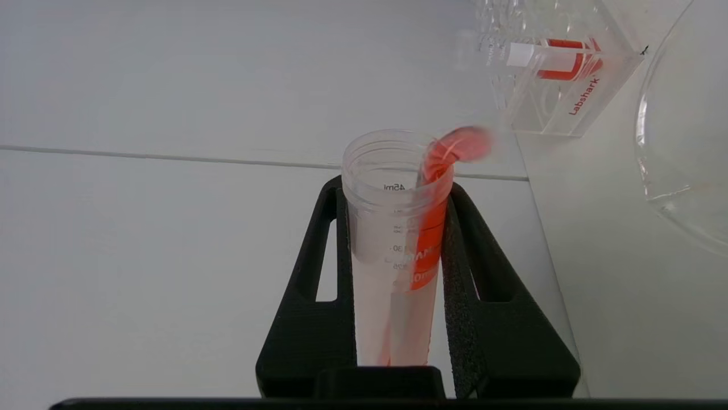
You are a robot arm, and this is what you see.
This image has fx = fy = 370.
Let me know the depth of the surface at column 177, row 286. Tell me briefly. Depth: 32.6 centimeters.
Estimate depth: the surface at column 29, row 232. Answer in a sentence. I'd estimate 33.8 centimeters.
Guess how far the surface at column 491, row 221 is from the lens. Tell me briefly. Approximately 39.3 centimeters.
